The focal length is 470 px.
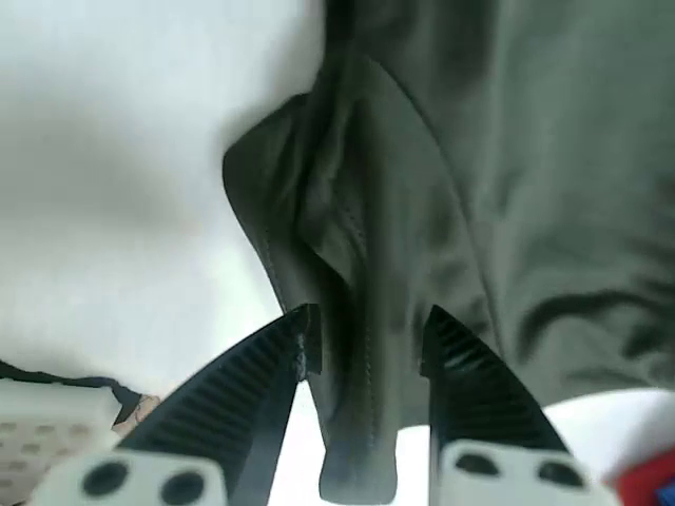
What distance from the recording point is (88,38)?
0.423 feet

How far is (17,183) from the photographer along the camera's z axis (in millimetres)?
139

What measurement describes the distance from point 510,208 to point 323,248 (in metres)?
0.06

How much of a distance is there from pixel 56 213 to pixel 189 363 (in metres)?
0.06

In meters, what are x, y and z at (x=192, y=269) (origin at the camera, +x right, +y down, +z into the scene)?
(-0.049, 0.005, 0.152)

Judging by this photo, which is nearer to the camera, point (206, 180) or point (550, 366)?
point (206, 180)

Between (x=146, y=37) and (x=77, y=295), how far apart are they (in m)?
0.08

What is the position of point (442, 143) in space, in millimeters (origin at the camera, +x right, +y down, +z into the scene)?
(29, -34, 147)

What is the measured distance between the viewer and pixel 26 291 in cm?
14.9

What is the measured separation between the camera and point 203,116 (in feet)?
0.45

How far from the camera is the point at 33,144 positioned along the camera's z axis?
136mm

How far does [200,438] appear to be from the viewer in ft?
0.28

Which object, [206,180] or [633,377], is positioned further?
[633,377]

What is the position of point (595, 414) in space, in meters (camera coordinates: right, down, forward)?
(0.098, 0.064, 0.188)

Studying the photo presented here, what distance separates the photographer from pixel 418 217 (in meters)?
0.15

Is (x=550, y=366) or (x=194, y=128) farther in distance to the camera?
(x=550, y=366)

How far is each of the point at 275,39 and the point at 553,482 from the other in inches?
4.89

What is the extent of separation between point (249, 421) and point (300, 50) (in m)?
0.10

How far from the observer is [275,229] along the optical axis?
145mm

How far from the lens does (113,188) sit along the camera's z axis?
5.59 inches

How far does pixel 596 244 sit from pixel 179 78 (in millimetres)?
145
